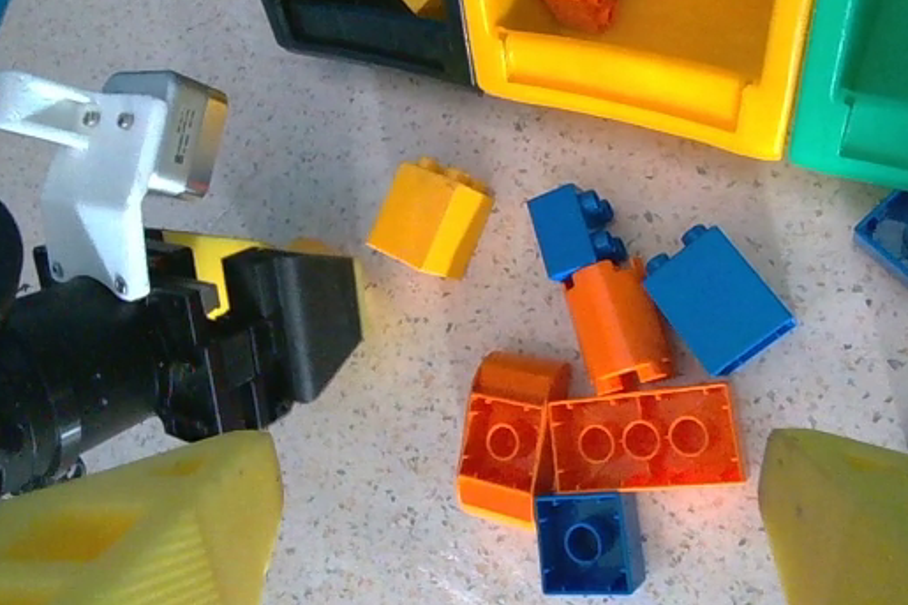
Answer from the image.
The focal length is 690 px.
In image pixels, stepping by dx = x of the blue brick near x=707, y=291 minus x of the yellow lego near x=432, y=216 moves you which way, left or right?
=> right
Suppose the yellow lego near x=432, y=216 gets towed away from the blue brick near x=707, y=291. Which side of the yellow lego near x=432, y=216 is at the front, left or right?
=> left
